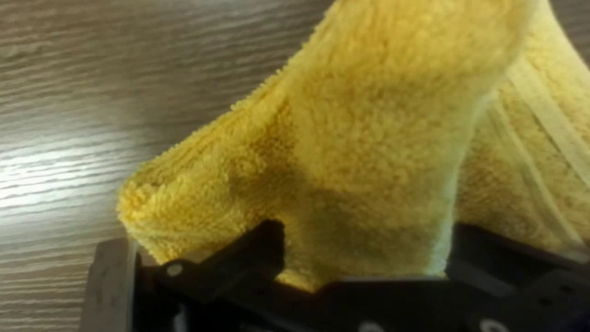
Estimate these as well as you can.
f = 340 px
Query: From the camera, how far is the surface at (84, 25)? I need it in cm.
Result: 11.8cm.
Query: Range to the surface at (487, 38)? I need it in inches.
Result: 4.1in.
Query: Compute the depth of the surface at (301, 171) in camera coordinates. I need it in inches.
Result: 5.0in.
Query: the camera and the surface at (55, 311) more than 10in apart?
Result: No.
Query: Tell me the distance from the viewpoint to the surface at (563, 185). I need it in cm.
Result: 11.7cm.
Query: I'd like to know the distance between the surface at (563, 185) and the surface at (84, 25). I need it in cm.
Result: 17.5cm.
